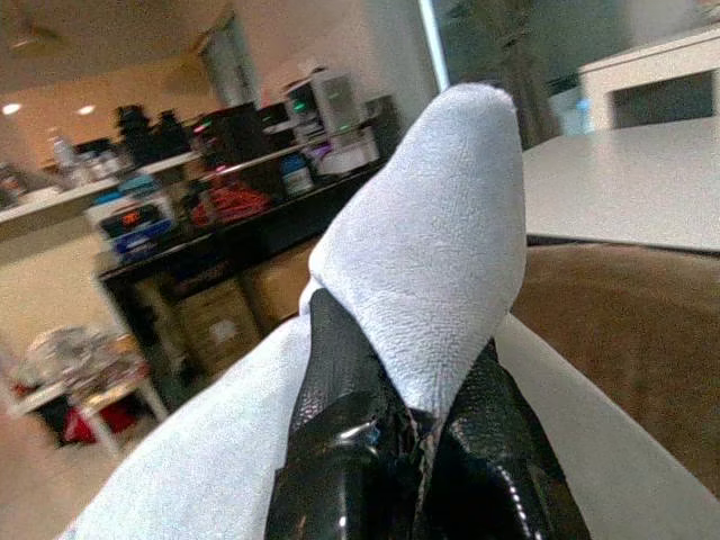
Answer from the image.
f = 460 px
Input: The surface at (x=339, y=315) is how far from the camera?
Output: 0.075 m.
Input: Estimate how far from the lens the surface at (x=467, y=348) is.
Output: 0.063 m.
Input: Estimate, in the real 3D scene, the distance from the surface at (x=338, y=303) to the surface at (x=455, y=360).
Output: 0.025 m.
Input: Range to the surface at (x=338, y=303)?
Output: 0.079 m.
